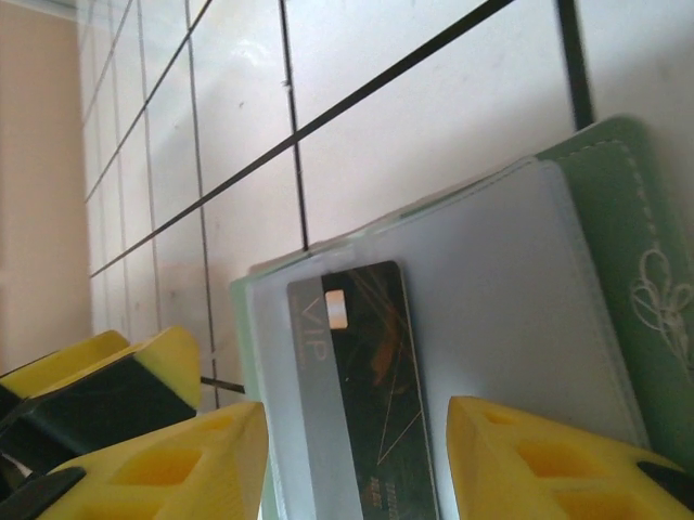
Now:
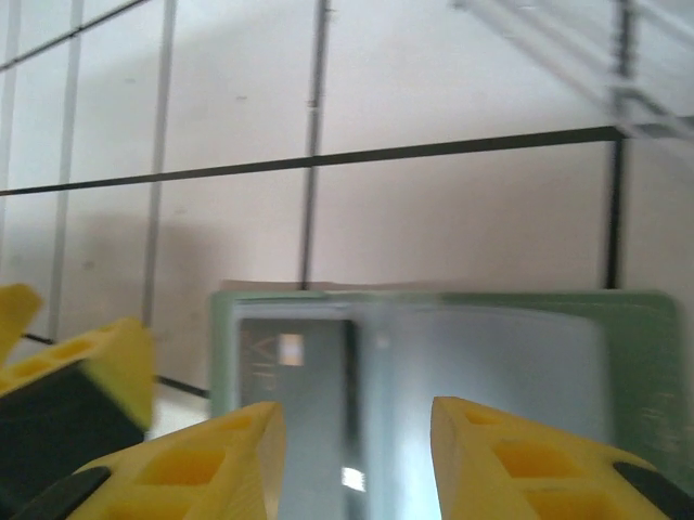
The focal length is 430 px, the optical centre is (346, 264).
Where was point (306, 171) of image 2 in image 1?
[293, 147]
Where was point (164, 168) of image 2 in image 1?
[203, 192]
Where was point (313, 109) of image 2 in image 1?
[289, 88]
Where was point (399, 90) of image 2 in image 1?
[347, 33]
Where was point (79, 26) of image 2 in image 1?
[146, 99]
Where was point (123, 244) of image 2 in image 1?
[190, 269]
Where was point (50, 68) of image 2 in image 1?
[136, 142]
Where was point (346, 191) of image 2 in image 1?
[324, 153]
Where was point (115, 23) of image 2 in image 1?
[163, 85]
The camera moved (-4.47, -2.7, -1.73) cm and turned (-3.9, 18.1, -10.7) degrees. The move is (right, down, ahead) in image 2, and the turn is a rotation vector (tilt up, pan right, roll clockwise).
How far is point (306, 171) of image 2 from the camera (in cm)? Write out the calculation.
In image 1: (293, 147)
Lens distortion: small
Corrected for the turn = (293, 147) rotated by (3.9, -18.1, 10.7) degrees = (172, 81)
Shift in x = 172 - 306 = -134 px
Pixels from centre = 172 - 346 = -174 px
Depth = (focal length · move right - pixels from centre · move ahead) / shift = (430 · (-4.47) - (-174) · (-1.73)) / (-134) = (-1922.1 - 301.02) / (-134) = -2223.12 / (-134) = 16.6 cm
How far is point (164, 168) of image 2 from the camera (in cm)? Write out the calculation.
In image 1: (203, 192)
Lens distortion: small
Corrected for the turn = (203, 192) rotated by (3.9, -18.1, 10.7) degrees = (48, 101)
Shift in x = 48 - 164 = -116 px
Pixels from centre = 48 - 346 = -298 px
Depth = (focal length · move right - pixels from centre · move ahead) / shift = (430 · (-4.47) - (-298) · (-1.73)) / (-116) = (-1922.1 - 515.54) / (-116) = -2437.64 / (-116) = 21.0 cm
